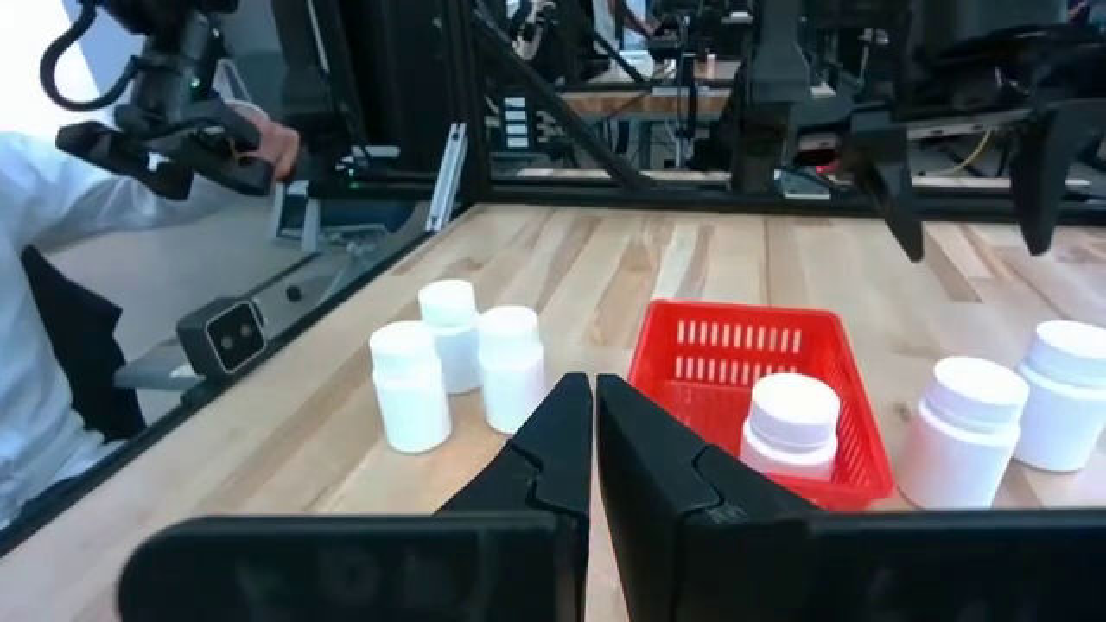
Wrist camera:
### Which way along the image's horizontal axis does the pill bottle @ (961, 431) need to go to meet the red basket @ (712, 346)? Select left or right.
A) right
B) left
B

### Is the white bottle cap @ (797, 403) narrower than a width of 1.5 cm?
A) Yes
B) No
B

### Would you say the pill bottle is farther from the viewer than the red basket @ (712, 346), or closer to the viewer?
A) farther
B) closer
B

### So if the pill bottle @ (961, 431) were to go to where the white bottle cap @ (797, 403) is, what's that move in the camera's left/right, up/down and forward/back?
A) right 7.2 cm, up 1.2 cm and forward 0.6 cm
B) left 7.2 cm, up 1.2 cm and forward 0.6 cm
B

